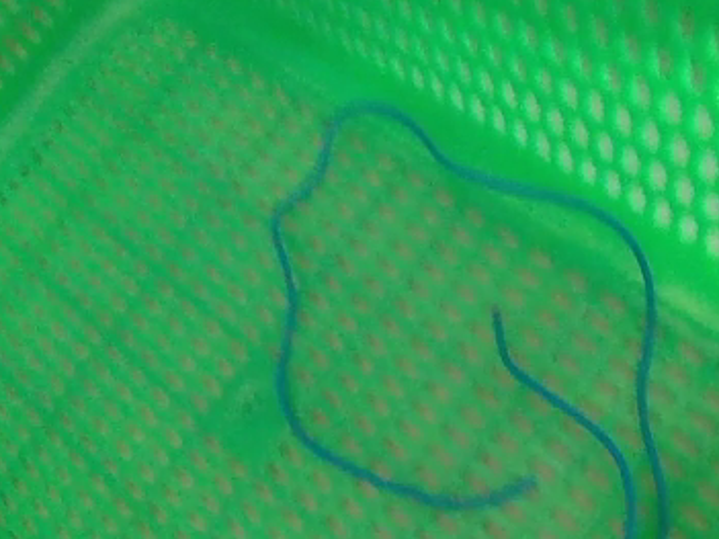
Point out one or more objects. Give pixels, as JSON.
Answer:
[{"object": "blue cable", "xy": [642, 415]}]

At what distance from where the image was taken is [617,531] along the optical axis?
19.2 centimetres

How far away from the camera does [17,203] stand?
292mm

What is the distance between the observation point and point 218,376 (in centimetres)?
24.3

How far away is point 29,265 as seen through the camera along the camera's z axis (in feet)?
0.924

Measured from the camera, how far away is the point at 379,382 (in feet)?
0.739

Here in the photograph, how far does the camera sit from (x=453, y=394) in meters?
0.217

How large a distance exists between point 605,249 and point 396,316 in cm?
6.0

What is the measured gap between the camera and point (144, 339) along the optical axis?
25.6cm

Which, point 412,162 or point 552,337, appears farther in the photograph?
point 412,162

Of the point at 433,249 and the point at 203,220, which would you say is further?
the point at 203,220

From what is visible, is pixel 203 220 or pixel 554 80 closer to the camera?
pixel 554 80

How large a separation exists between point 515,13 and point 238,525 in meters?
0.153

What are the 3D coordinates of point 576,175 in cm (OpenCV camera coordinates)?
(5.6, -2.4, 21.1)

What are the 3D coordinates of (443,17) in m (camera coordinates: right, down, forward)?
(0.021, -0.062, 0.206)

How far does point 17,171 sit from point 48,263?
0.041m

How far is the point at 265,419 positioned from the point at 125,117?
122mm

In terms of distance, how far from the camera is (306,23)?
25.5 centimetres
